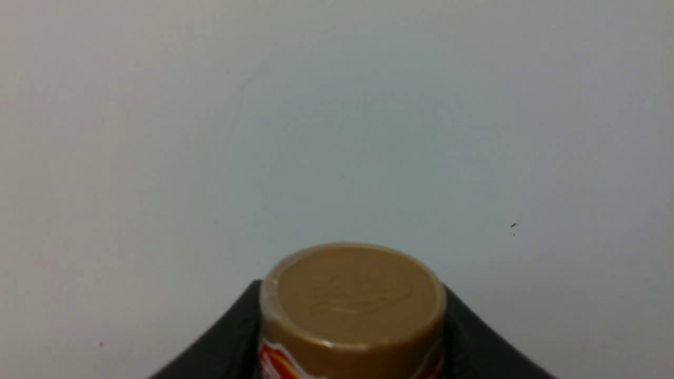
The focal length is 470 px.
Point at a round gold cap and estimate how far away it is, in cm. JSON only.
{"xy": [352, 296], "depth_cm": 9.3}
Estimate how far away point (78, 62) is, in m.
0.212
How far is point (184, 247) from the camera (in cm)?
24.8
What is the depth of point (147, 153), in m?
0.228
